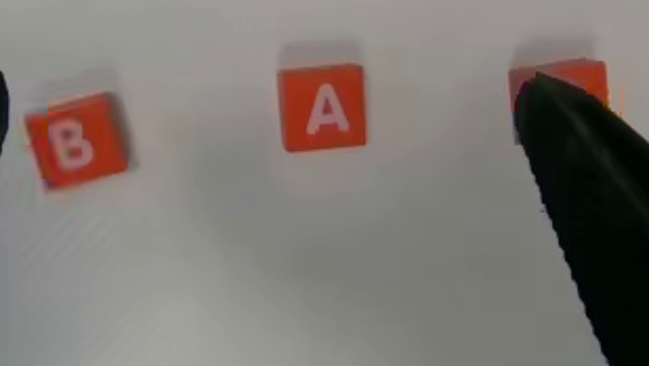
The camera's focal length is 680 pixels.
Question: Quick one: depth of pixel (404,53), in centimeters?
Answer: The distance between the lens and pixel (404,53) is 26.6 centimeters.

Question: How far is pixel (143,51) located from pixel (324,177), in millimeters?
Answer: Going straight from pixel (143,51) to pixel (324,177) covers 85 millimeters.

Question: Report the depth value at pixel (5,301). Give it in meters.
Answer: The distance between the lens and pixel (5,301) is 0.256 meters.

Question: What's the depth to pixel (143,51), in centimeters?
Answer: Along the camera's viewing axis, pixel (143,51) is 24.6 centimeters out.

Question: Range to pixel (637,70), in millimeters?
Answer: The camera sees pixel (637,70) at a depth of 285 millimeters.

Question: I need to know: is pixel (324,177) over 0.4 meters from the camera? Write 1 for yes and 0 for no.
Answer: 0

